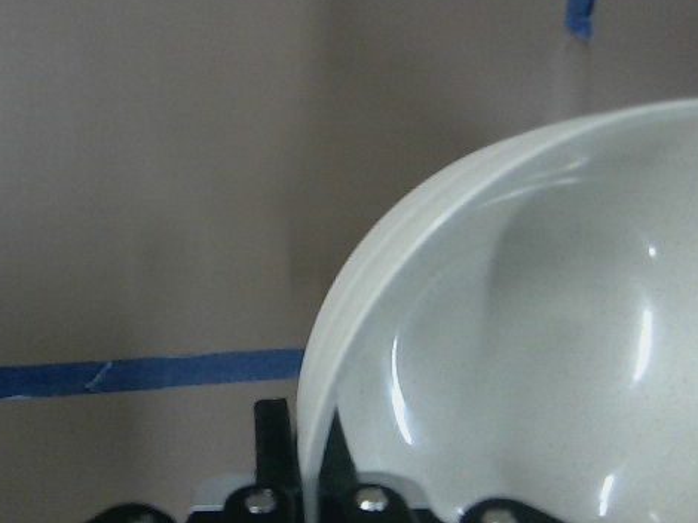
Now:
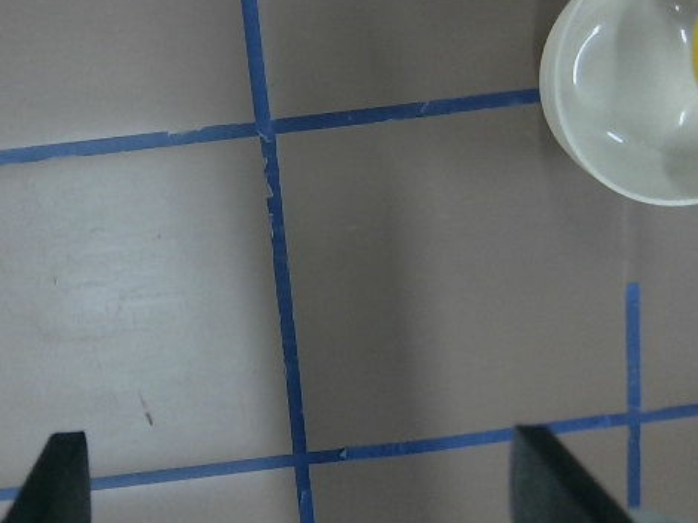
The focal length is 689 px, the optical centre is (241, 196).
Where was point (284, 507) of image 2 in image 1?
out of view
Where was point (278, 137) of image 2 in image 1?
out of view
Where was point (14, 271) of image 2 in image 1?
out of view
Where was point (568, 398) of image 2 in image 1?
out of view
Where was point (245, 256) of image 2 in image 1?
out of view
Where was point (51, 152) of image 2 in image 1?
out of view
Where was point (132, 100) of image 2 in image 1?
out of view
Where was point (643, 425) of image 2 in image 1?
out of view
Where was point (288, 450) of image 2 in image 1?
out of view
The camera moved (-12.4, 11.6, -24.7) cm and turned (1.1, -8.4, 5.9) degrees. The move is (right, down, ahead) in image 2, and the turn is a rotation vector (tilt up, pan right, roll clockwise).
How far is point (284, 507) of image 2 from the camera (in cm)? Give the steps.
Same point in image 1: out of view, so can't triangulate
Depth ≈ 49.7 cm
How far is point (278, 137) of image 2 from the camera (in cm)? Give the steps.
Same point in image 1: out of view, so can't triangulate
Depth ≈ 44.9 cm
